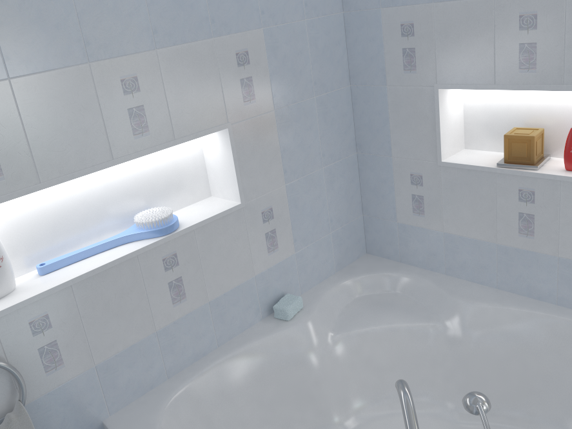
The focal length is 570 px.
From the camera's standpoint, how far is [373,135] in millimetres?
2714

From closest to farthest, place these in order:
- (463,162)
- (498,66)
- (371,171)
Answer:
(498,66)
(463,162)
(371,171)

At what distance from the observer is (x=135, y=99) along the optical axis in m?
1.93

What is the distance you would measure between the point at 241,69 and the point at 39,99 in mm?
804

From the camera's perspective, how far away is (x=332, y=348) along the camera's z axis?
2500mm

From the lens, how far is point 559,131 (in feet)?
7.50

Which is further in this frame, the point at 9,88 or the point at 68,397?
the point at 68,397

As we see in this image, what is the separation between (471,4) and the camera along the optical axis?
2158 millimetres

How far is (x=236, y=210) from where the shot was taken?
7.68 feet

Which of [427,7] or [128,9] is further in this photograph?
[427,7]

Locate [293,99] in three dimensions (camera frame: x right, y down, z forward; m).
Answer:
(0.03, -0.50, 2.46)

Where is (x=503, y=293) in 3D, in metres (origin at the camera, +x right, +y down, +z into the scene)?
(0.94, 0.34, 2.49)

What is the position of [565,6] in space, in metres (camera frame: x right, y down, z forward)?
(0.95, -0.71, 1.93)

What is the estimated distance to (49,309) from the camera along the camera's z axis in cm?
185

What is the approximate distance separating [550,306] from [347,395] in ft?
3.03

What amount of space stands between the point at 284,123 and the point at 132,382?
1.20 metres

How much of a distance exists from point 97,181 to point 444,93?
1457 mm

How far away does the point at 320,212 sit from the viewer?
2.71 meters

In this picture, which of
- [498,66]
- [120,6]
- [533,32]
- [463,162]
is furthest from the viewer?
[463,162]

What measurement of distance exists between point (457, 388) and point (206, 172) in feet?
4.60

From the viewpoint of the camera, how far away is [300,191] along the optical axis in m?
2.59

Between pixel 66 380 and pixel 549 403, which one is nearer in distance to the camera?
pixel 66 380

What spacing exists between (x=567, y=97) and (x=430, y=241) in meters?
0.86
